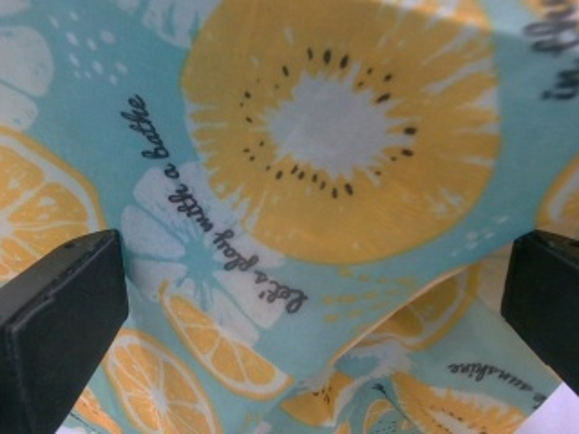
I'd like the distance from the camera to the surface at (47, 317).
6.1 centimetres

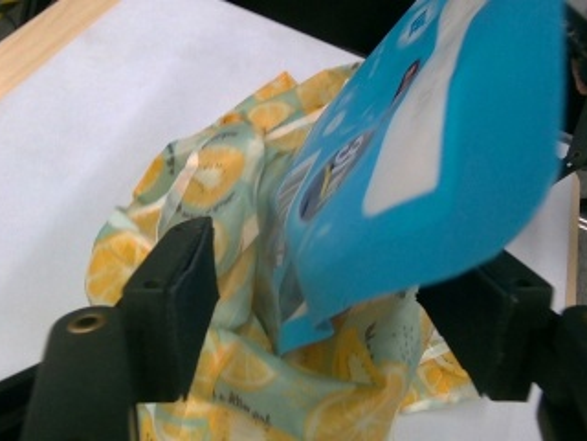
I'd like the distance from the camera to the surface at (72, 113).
33.5 centimetres

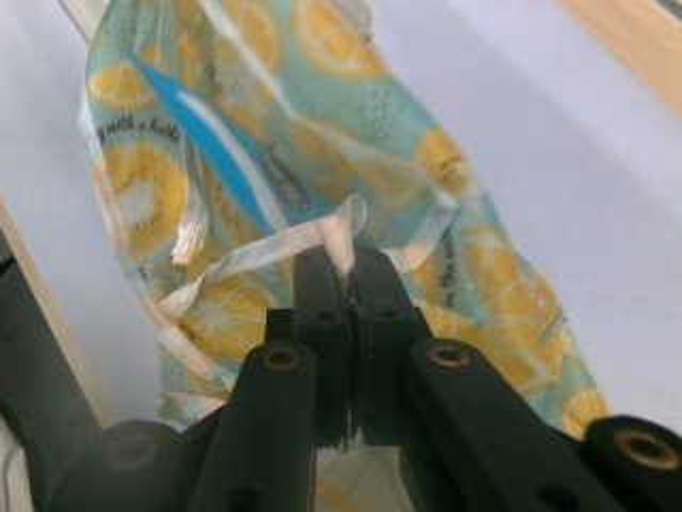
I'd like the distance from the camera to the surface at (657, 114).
38.1 centimetres

